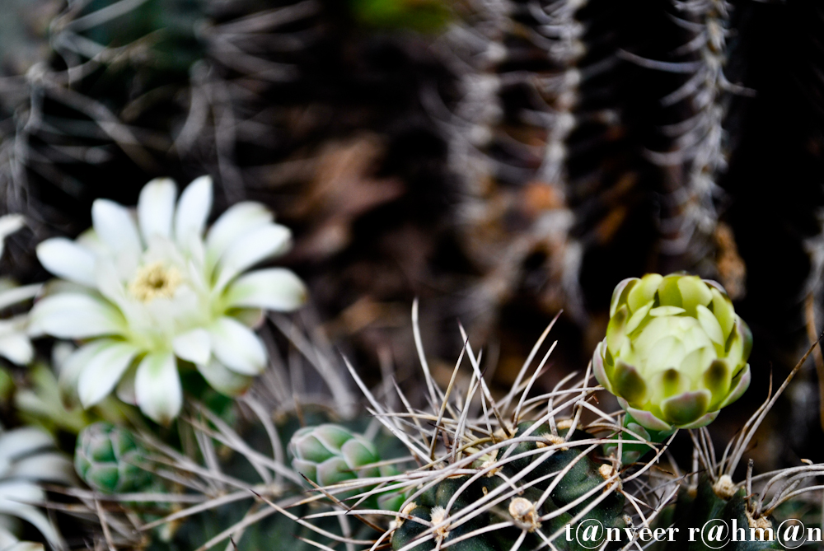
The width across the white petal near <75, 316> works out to 0.3 inches.
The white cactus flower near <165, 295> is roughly 1.8 inches across.
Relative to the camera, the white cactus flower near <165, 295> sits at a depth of 5.3 inches.
